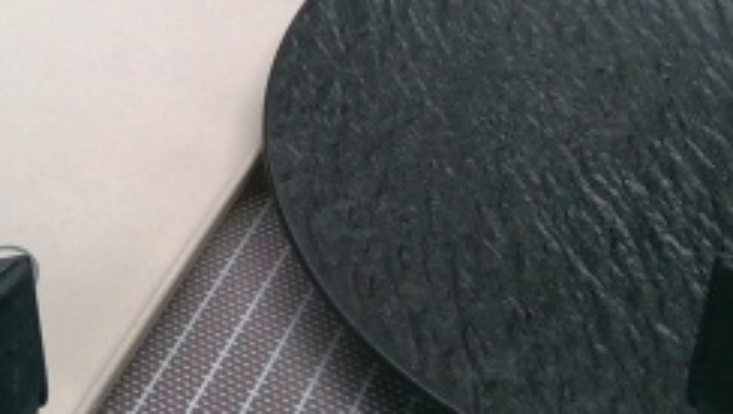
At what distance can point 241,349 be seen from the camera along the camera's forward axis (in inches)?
6.96

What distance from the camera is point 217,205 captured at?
18.8 cm

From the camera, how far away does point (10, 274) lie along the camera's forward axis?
0.258 ft

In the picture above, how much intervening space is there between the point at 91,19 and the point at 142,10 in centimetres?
1.9

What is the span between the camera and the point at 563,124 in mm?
211

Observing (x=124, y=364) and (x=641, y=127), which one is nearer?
(x=124, y=364)

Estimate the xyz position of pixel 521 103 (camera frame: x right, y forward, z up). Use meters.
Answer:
(0.048, 0.214, 0.033)

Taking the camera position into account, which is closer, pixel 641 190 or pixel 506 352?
pixel 506 352

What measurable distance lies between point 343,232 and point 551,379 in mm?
63

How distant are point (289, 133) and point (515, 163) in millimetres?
68

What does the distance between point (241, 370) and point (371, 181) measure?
64mm

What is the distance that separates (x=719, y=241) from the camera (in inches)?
7.56

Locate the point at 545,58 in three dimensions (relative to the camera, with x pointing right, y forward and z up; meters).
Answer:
(0.058, 0.225, 0.049)

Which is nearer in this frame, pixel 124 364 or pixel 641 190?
pixel 124 364

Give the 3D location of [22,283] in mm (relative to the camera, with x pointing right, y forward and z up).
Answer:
(-44, 80, -10)

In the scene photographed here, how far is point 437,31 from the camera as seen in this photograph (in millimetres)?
225

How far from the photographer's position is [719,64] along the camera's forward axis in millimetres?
226

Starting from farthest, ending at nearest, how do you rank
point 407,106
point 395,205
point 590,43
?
1. point 590,43
2. point 407,106
3. point 395,205

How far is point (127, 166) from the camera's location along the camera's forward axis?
0.676 ft

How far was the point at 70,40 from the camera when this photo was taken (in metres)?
0.233

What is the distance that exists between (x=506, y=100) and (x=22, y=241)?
0.157m

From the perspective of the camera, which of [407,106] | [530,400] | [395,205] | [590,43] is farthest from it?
[590,43]

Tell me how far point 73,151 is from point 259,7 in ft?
0.290
